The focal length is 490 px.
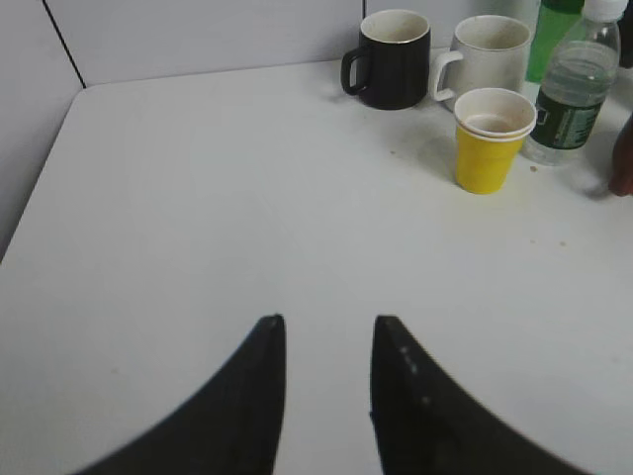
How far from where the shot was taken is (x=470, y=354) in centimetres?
36.9

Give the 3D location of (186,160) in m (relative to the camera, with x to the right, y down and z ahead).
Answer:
(-0.146, -0.067, 0.549)

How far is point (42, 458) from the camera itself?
33.5cm

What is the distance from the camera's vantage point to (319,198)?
19.50 inches

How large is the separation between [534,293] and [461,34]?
0.314 metres

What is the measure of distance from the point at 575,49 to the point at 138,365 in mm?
459

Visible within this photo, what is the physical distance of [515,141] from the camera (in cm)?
43.0

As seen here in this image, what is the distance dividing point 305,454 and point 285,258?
169 mm

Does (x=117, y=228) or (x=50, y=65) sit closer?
(x=117, y=228)

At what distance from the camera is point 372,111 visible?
0.595 metres

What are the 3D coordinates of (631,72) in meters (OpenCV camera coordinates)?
(0.398, -0.187, 0.621)

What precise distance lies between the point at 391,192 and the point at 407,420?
41.9 cm

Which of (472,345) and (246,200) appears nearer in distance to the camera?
(472,345)

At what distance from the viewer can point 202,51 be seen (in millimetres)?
657

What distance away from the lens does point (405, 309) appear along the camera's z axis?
0.399m

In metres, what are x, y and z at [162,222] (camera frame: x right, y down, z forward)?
(-0.153, 0.001, 0.484)

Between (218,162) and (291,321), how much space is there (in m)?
0.225

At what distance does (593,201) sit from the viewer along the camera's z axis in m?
0.474

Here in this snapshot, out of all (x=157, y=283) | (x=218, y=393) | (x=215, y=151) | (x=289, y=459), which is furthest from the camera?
(x=215, y=151)

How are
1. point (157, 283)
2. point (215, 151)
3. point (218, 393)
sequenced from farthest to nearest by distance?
point (215, 151) → point (157, 283) → point (218, 393)

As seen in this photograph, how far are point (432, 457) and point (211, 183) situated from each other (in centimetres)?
47.0

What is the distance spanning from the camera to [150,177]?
0.532 meters
